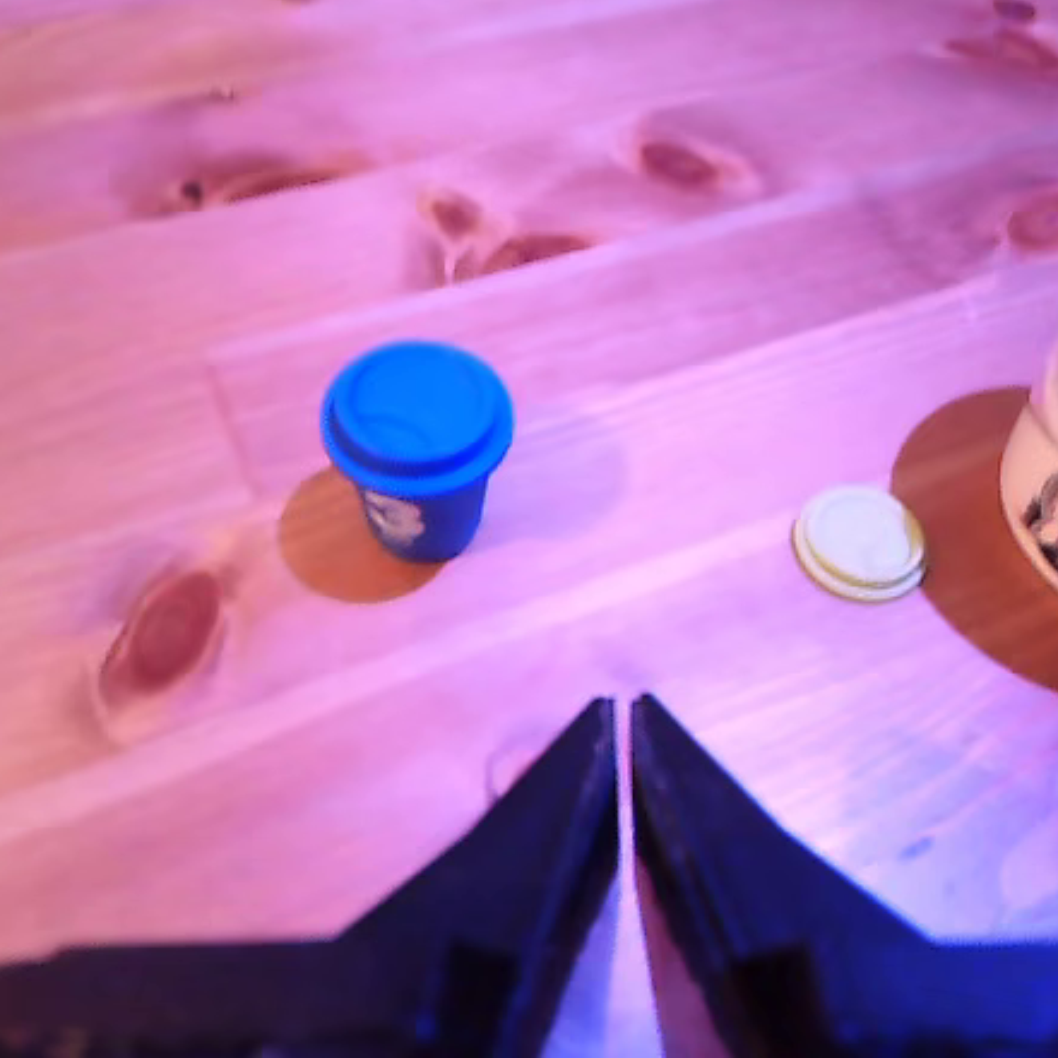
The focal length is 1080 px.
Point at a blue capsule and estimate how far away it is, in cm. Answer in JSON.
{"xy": [419, 443], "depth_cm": 20.3}
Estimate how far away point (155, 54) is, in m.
0.322
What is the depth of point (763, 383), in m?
0.272
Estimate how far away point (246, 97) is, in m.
0.315
